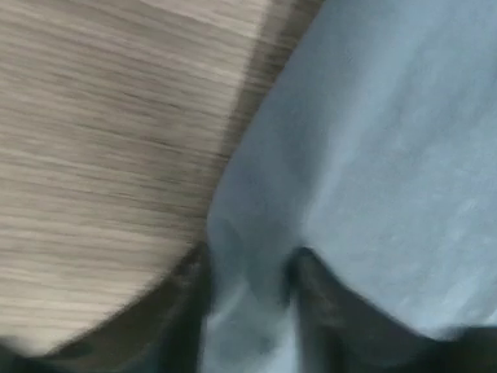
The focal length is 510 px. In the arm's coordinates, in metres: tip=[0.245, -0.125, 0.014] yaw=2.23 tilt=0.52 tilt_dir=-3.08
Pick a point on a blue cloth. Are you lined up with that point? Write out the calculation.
Blue cloth: at (463, 134)
Spot straight below the gripper: (253, 256)
Gap right in the picture: about 0.065 m
Gap up in the picture: about 0.032 m
Picture right, in the arm's axes = (cos(yaw), sin(yaw)) = (cos(2.23), sin(2.23)) = (-0.612, 0.790)
Picture up, in the arm's axes = (-sin(yaw), cos(yaw)) = (-0.790, -0.612)
Move = gap right * picture right + gap up * picture up = 0.065 * (-0.612, 0.790) + 0.032 * (-0.790, -0.612) = (-0.065, 0.032) m
Goal = tip + move = (0.245, -0.125) + (-0.065, 0.032) = (0.180, -0.093) m
Distance to move = sqrt((-0.065)^2 + 0.032^2) = 0.072 m
Lined up (within 0.02 m)? 0.072 >= 0.02, so no
